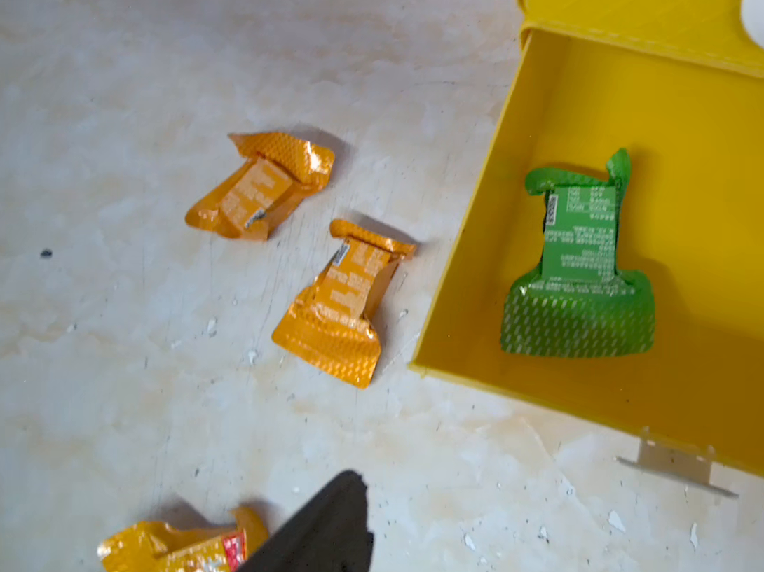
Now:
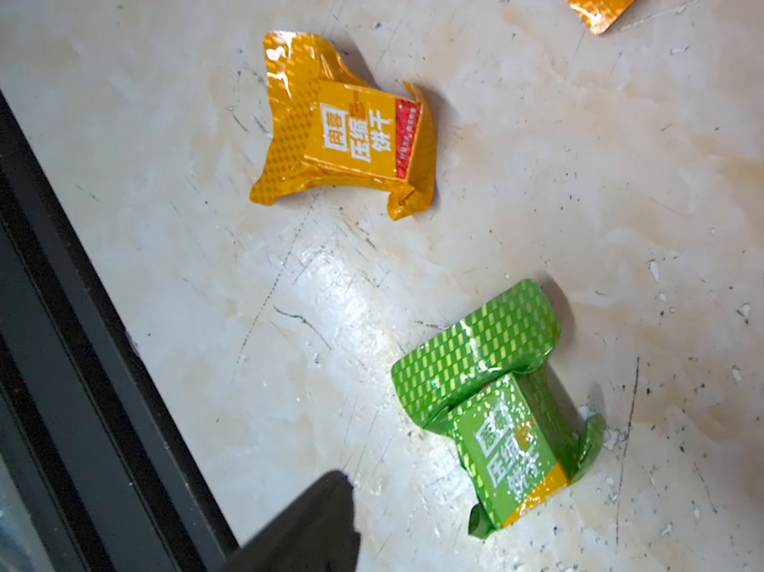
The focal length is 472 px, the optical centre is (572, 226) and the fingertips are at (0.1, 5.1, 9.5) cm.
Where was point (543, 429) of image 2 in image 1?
out of view
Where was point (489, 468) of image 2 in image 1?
out of view
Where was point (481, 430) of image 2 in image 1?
out of view
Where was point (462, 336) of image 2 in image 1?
out of view
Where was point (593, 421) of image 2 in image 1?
out of view
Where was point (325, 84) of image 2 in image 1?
[158, 560]
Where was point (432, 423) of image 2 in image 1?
out of view
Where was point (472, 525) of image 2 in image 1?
out of view
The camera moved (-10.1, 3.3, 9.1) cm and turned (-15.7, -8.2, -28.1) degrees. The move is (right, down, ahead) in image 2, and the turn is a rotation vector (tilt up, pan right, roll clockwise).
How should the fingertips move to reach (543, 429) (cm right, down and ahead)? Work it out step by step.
Same point in image 1: out of view, so can't triangulate
Estimated depth ~ 17.0 cm
Right of the camera ~ -1.0 cm
Down from the camera ~ 6.8 cm
Offset = (right, down, depth) - fingertips = (-1.0, 6.8, 17.0) - (0.1, 5.1, 9.5) = (-1.1, 1.7, 7.5) cm
Is that point where the fingertips would close? no
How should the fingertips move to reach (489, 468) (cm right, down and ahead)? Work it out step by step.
Same point in image 1: out of view, so can't triangulate
Estimated depth ~ 16.9 cm
Right of the camera ~ -3.0 cm
Down from the camera ~ 8.1 cm
Offset = (right, down, depth) - fingertips = (-3.0, 8.1, 16.9) - (0.1, 5.1, 9.5) = (-3.1, 3.0, 7.4) cm
Is that point where the fingertips would close? no
